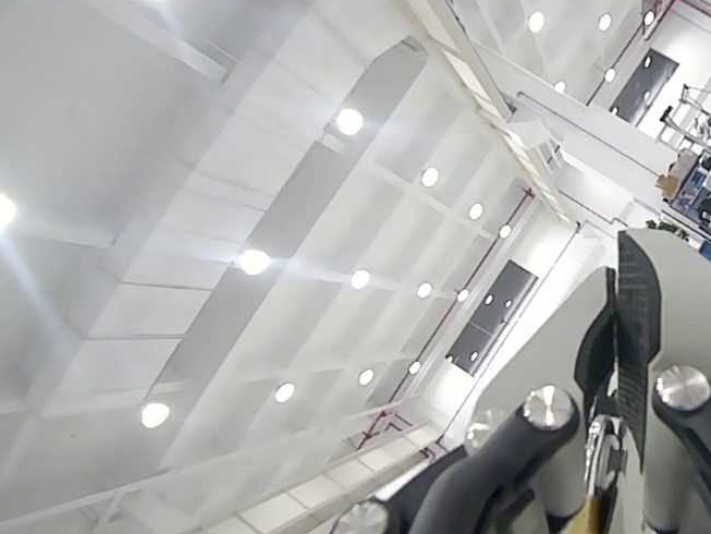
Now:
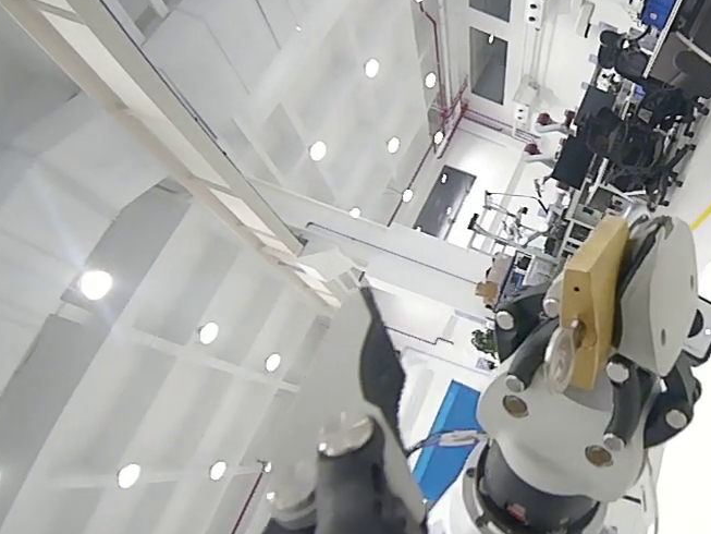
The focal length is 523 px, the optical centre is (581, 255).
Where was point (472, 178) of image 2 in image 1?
[674, 65]
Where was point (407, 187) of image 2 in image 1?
[611, 67]
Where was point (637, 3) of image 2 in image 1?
out of view
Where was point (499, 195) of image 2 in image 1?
[696, 90]
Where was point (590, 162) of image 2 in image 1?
out of view
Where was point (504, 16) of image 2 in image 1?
out of view
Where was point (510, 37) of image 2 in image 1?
out of view
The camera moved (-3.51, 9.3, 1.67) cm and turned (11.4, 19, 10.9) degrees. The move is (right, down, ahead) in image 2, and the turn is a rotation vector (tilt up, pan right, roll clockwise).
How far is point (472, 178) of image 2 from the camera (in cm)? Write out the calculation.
In image 1: (674, 65)
Lens distortion: small
Without the rotation = (674, 65) rotated by (-11.4, -19, -10.9) degrees = (473, 179)
Parallax in x = 473 - 472 = 1 px, too small to triangulate
Depth by eye ≈ 647.2 cm
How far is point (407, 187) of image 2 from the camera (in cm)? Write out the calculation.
In image 1: (611, 67)
Lens distortion: small
Without the rotation = (611, 67) rotated by (-11.4, -19, -10.9) degrees = (410, 187)
Parallax in x = 410 - 407 = 3 px, too small to triangulate
Depth by eye ≈ 645.9 cm
